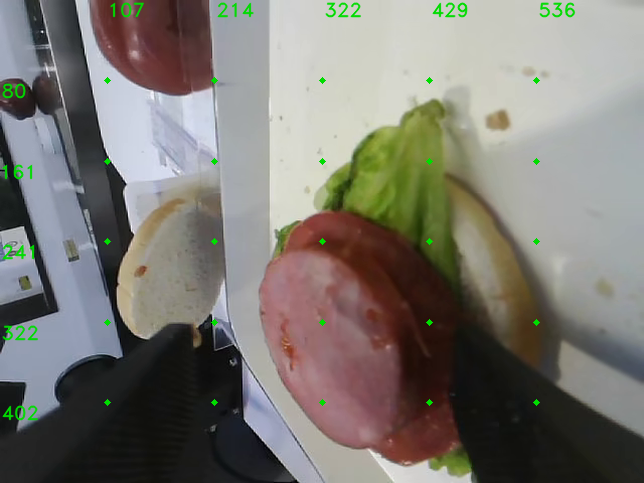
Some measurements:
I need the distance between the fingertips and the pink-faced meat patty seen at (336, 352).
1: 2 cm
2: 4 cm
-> 1: 2 cm
